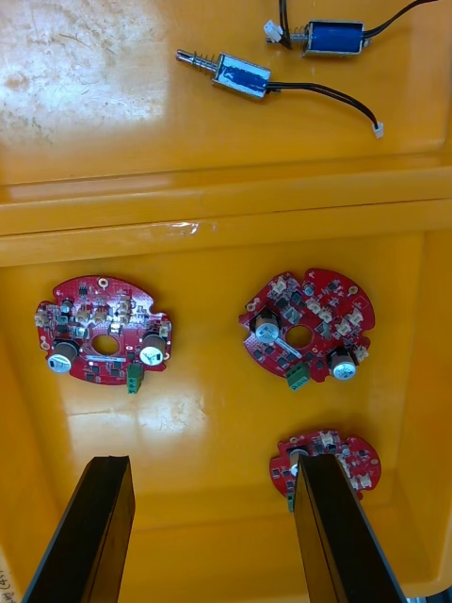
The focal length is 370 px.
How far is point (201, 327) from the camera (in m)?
0.27
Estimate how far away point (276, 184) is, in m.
0.17
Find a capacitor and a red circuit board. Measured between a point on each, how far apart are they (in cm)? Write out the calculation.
Capacitor: pixel (63, 356), depth ≈ 24.4 cm
Red circuit board: pixel (331, 302), depth ≈ 25.0 cm
Offset in the image plane ≈ 18.3 cm
Depth offset = 25.0 − 24.4 = 0.6 cm
Total distance = √(offset in the image plane² + depth offset²) = √(18.3² + 0.6²) = 18.3 cm
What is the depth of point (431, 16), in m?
0.21
